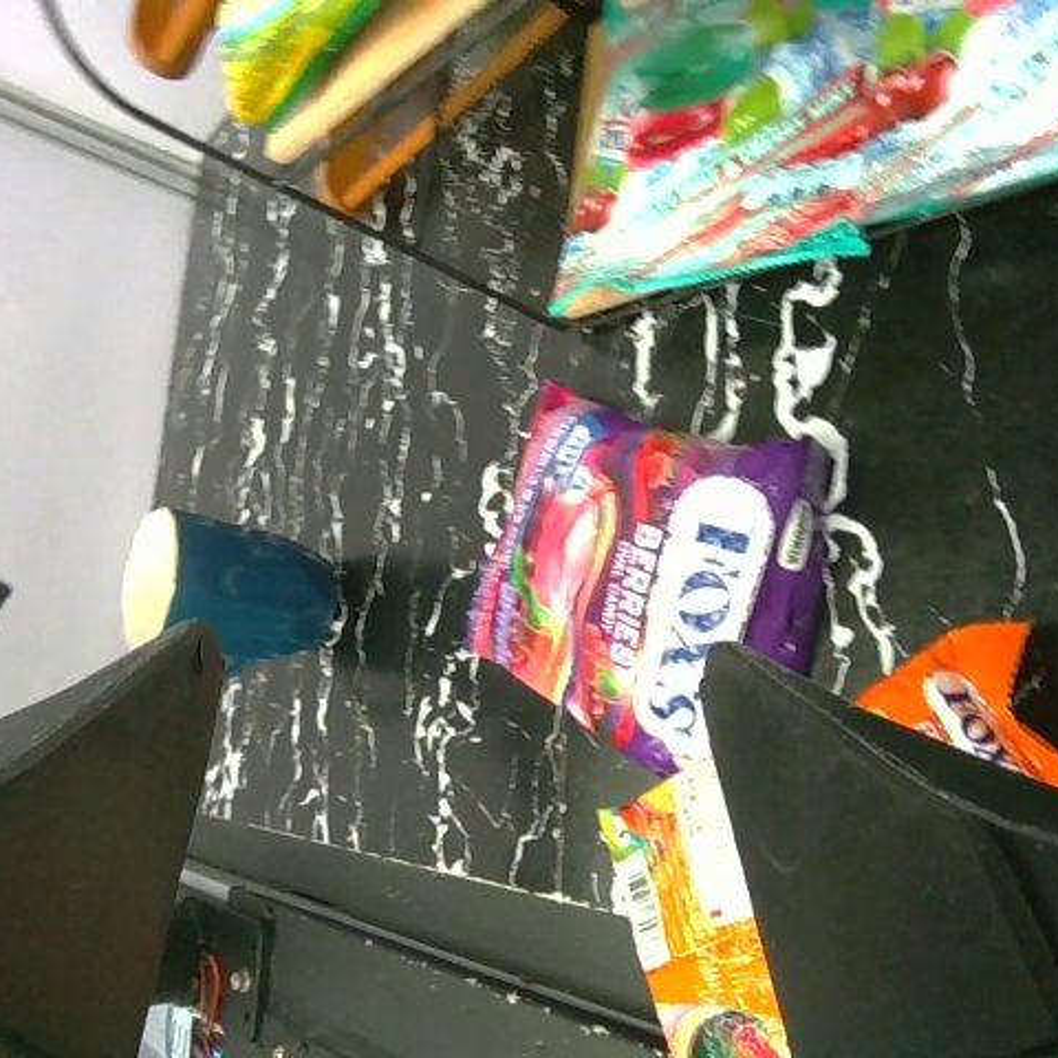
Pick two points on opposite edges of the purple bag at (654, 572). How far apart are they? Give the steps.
Actual size ~ 11.8 cm
Opposite edges: (616, 744), (686, 435)
Size in pixels = sqrt((686 - 616)**2 + (744 - 435)**2) = 317 px
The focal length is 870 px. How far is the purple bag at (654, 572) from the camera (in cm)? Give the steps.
Distance from the camera = focal length * actual size / size in pixels = 870 * 11.8 / 317 = 32.4 cm
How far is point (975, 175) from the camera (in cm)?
23.9
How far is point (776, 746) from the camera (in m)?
0.113
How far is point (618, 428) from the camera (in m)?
0.337
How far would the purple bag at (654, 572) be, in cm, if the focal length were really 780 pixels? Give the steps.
Distance from the camera = focal length * actual size / size in pixels = 780 * 11.8 / 317 = 29.0 cm
